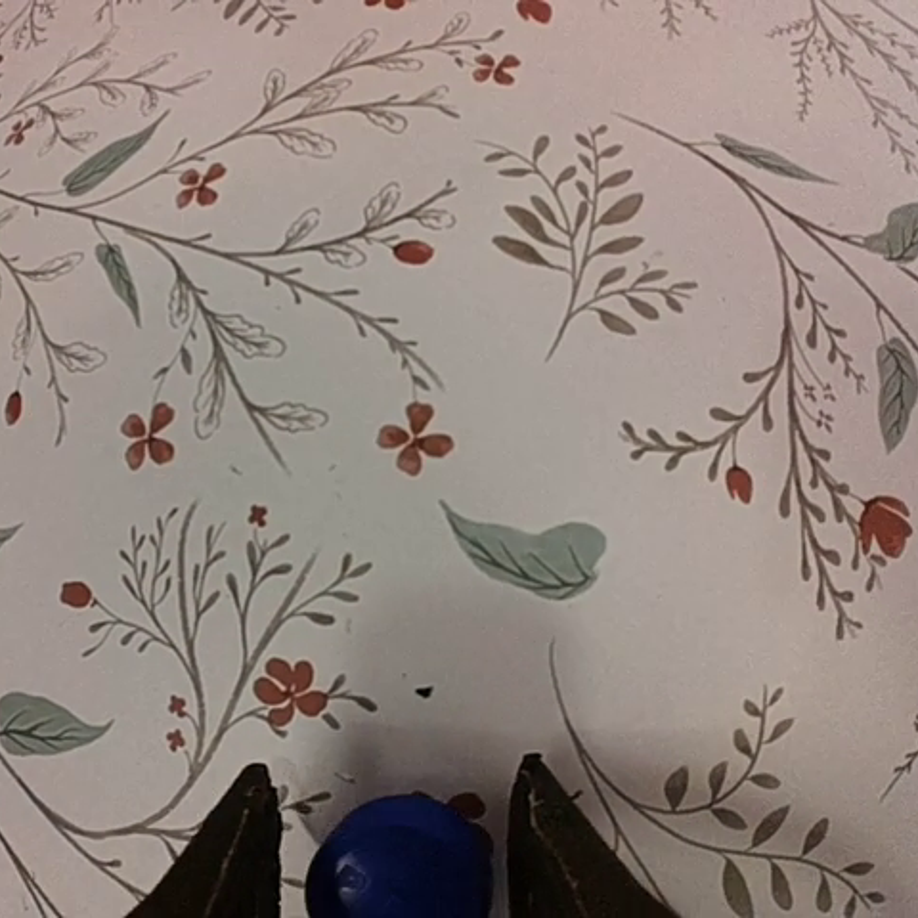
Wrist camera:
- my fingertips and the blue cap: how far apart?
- Measured at the fingertips, my distance to the blue cap is 1.2 cm.
